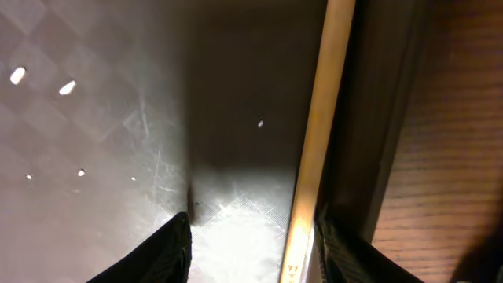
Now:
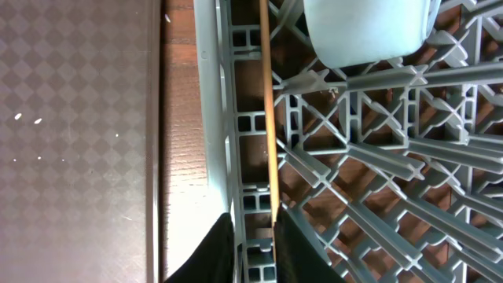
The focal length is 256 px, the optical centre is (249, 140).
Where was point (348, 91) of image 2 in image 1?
out of view
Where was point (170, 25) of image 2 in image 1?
out of view
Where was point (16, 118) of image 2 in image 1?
[14, 80]
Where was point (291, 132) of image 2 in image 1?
out of view
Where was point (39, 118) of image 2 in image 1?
[69, 80]
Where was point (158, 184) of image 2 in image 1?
hidden
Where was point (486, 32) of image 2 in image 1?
out of view
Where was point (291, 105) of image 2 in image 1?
out of view
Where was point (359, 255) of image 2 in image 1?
out of view
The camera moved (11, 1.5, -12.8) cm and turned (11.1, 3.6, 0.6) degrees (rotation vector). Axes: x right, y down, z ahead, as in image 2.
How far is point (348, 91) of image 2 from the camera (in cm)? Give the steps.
Match in image 1: out of view, so can't triangulate
Estimated depth ≈ 20.4 cm
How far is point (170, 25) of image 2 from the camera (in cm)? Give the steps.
Match in image 1: out of view, so can't triangulate
Estimated depth ≈ 20.9 cm
